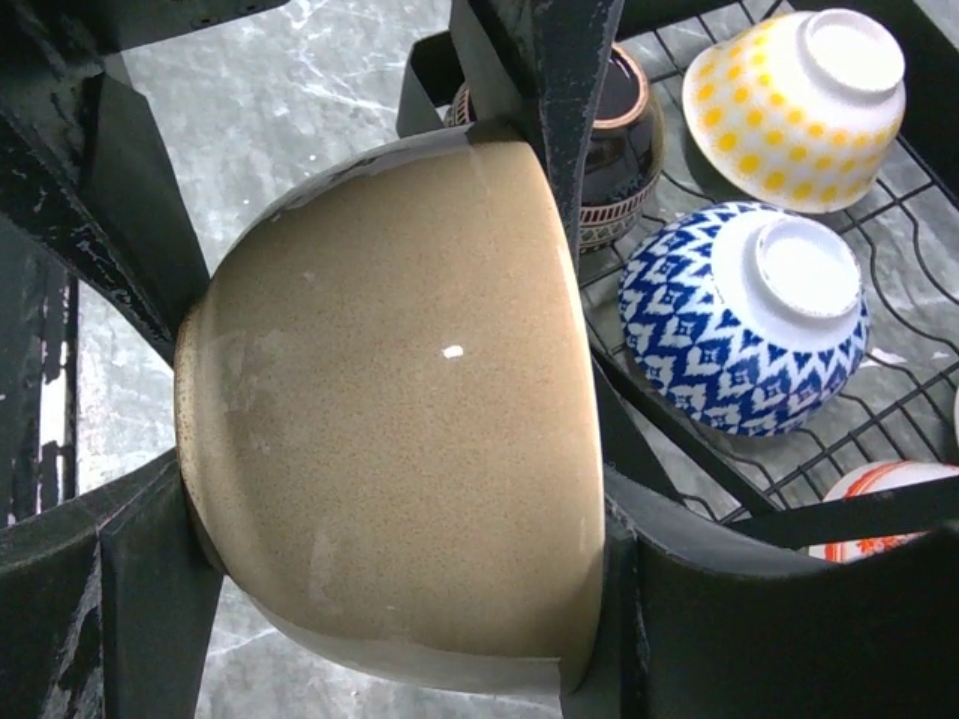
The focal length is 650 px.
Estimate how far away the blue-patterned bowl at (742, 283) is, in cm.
28.3
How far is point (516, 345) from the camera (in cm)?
8.5
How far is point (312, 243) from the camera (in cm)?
10.1
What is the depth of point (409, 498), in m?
0.086
